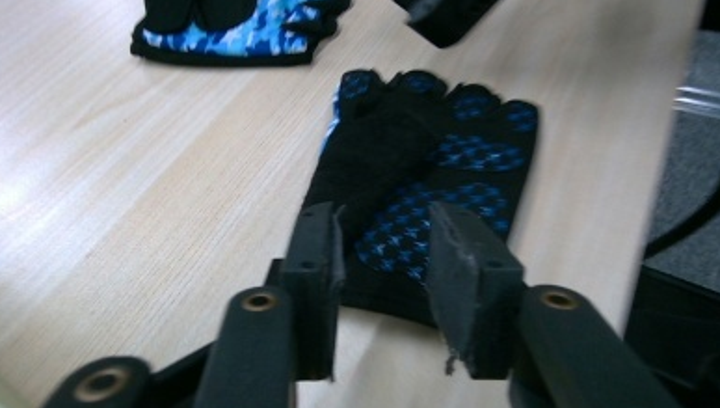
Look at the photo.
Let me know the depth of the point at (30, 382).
0.139 m

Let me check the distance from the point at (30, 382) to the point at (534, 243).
0.188 m

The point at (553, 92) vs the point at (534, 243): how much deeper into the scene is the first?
0.039 m

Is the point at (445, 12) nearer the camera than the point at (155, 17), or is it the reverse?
the point at (445, 12)

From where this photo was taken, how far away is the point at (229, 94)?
0.212 m

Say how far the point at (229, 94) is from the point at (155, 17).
0.074 m

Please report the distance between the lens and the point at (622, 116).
0.178 m

